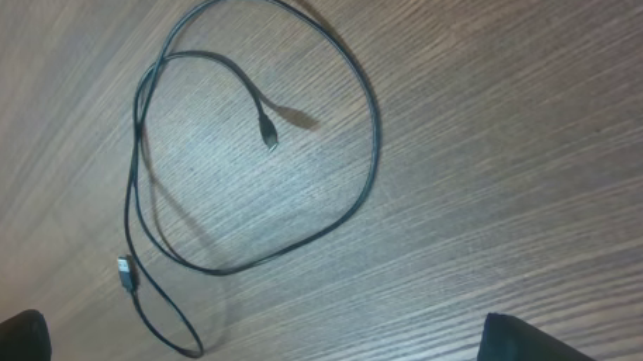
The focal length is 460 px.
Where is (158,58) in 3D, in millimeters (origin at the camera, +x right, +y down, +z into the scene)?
(-121, -91, 325)

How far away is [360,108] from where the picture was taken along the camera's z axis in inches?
10.61

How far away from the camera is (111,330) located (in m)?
0.445

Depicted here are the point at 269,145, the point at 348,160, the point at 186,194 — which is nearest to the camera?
the point at 348,160

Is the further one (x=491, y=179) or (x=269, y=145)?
(x=269, y=145)

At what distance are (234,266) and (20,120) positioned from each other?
0.903 ft

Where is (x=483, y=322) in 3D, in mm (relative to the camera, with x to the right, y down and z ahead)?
(91, 81, 274)

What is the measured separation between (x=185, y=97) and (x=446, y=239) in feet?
0.661

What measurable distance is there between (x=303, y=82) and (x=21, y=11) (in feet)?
0.957

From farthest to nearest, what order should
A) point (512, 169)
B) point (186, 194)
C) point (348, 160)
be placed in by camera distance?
point (186, 194)
point (348, 160)
point (512, 169)

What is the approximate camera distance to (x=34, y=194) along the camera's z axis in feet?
1.455

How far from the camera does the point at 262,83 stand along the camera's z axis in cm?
29.3

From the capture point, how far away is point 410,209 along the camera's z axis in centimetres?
27.4

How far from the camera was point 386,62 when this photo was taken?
0.256 meters

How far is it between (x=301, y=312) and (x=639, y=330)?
0.192 meters

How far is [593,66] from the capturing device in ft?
0.715

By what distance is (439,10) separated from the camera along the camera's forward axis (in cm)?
23.7

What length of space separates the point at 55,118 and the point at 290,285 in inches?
10.58

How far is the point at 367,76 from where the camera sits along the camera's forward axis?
0.860 feet

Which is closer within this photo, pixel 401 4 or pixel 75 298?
pixel 401 4

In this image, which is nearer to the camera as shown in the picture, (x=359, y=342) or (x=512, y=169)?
(x=512, y=169)

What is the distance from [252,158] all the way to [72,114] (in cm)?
19.4

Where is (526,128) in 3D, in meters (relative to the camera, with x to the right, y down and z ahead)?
(0.100, -0.026, 0.236)
